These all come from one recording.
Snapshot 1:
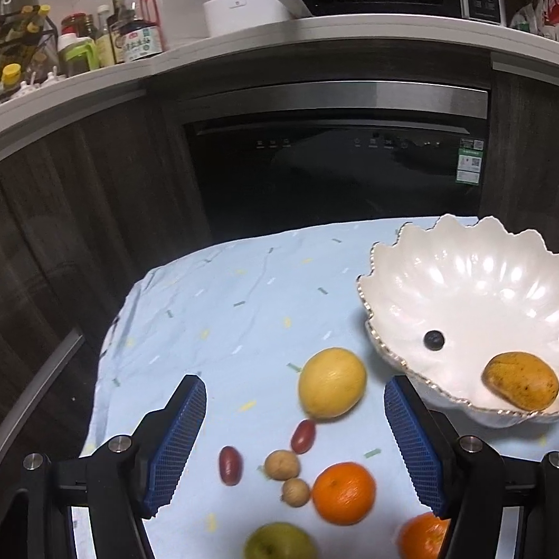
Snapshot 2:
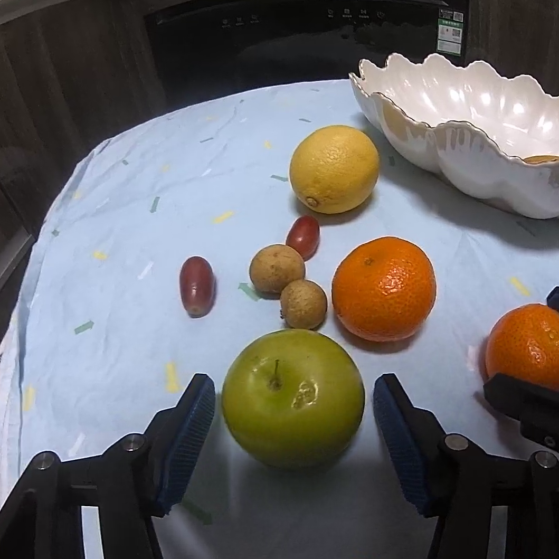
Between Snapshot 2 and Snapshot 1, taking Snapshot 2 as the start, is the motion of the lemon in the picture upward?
no
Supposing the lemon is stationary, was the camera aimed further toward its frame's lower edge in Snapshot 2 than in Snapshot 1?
yes
